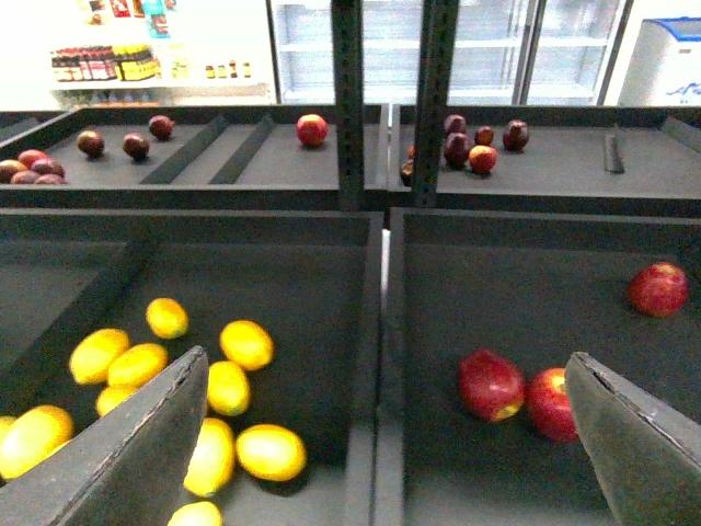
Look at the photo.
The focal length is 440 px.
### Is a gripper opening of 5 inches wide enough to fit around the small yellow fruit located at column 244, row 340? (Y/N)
Y.

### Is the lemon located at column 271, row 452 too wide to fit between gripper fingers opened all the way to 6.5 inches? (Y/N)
N.

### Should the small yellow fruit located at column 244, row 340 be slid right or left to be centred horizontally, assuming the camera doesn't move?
right

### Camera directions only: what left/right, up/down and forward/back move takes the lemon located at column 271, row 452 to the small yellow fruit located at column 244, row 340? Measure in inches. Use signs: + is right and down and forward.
[-2.5, -3.9, 5.8]

